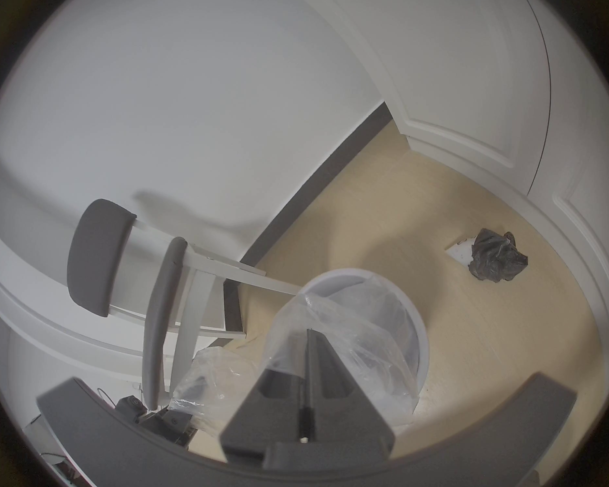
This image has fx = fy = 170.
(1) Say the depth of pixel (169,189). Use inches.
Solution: around 20 inches
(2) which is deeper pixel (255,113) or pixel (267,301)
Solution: pixel (267,301)
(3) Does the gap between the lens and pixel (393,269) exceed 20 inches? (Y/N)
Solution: N
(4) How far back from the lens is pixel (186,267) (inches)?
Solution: around 11 inches
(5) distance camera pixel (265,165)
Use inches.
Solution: around 23 inches
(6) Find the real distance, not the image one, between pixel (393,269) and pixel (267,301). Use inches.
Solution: around 21 inches
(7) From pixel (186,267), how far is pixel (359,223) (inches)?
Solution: around 19 inches
